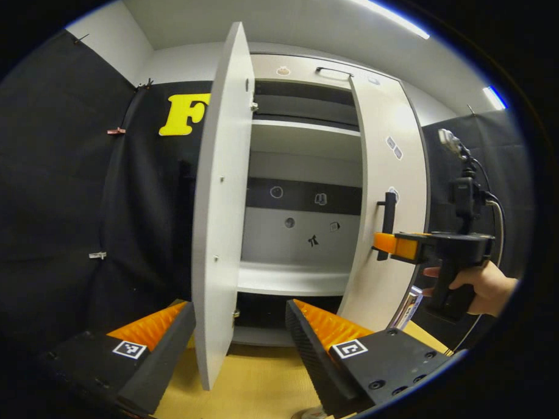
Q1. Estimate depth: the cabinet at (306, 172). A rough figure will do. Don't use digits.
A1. Seven hundred six millimetres

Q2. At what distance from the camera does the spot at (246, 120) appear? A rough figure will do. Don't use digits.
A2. Three hundred thirty-one millimetres

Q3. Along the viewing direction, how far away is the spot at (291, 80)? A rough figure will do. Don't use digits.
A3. Four hundred twenty-nine millimetres

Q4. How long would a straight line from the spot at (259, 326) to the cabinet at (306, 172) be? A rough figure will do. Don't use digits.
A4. Six hundred eighteen millimetres

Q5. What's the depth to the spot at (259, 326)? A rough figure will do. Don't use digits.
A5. Five hundred ten millimetres

